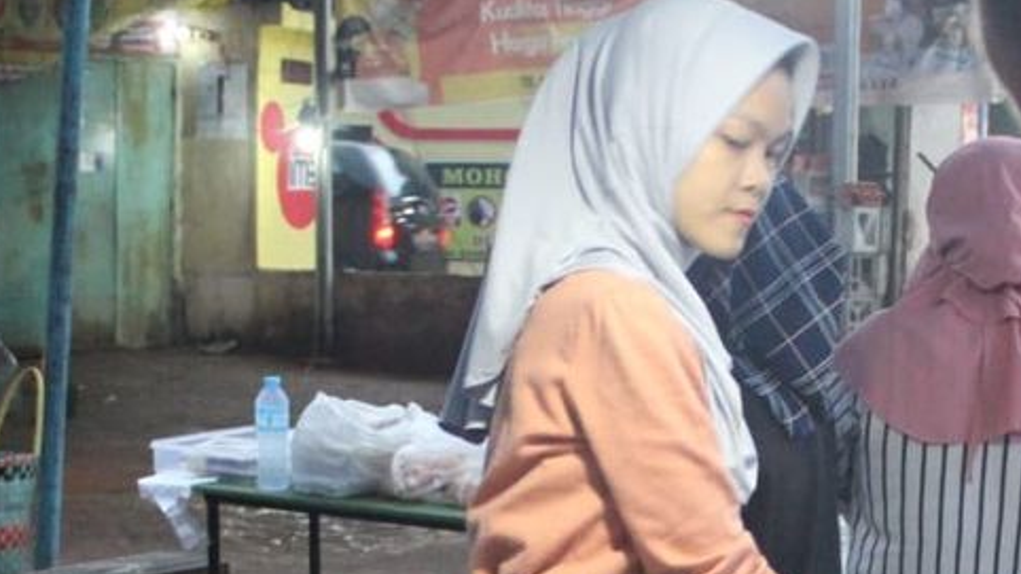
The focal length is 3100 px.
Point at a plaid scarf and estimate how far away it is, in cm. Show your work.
Position in the image: (784, 314)
Endpoints: (769, 191), (808, 437)
Apparent size = sqrt((808 - 769)^2 + (437 - 191)^2) = 249 px
True size: about 28.7 cm
Depth = focal length * true size / apparent size = 3100 * 28.7 / 249 = 357.3 cm
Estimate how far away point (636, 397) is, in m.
2.994
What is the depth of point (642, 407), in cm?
299.4
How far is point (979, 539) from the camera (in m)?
3.754
